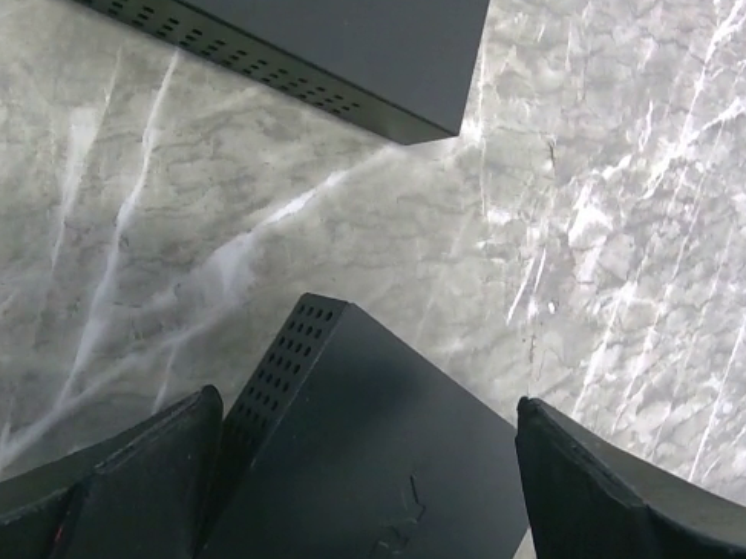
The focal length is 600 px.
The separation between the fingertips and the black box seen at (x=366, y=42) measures 8.5cm.
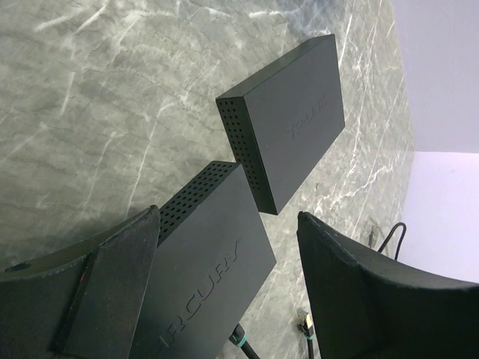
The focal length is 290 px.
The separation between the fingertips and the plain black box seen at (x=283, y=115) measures 10.8cm.
